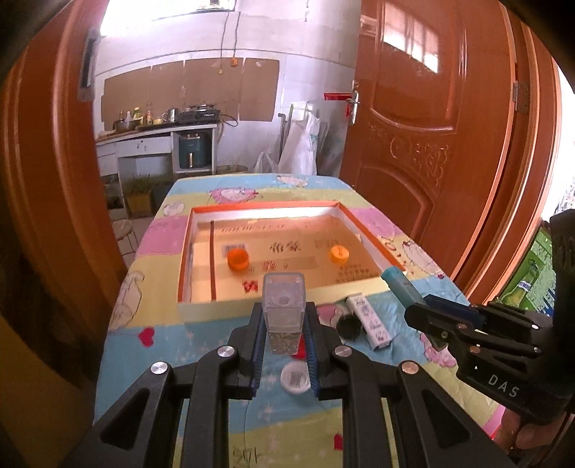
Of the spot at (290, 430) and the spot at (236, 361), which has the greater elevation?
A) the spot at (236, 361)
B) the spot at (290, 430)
A
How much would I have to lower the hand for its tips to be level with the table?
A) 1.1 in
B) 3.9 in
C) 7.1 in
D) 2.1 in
B
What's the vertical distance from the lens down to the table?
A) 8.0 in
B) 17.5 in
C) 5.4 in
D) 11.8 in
A
